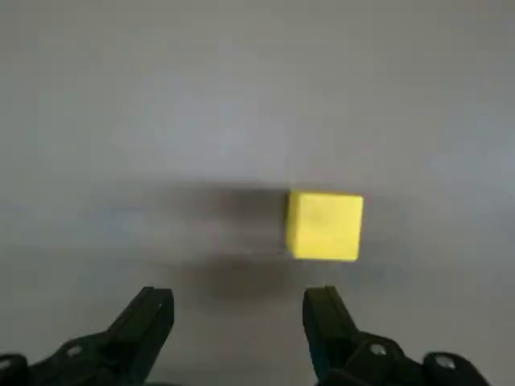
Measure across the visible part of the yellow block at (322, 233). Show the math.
Real size ≈ 5.0 cm
Endpoints: (321, 259), (326, 192)
Size in pixels = √((326 - 321)² + (259 - 192)²) = 67 px
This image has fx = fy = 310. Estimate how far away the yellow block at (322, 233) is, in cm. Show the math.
Depth = focal length × real size / size in pixels = 310 × 5.0 / 67 = 23.1 cm
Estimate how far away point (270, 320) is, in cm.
28.3
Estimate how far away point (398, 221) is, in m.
0.284
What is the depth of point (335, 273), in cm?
28.4
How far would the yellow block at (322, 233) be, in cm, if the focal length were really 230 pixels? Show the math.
Depth = focal length × real size / size in pixels = 230 × 5.0 / 67 = 17.2 cm
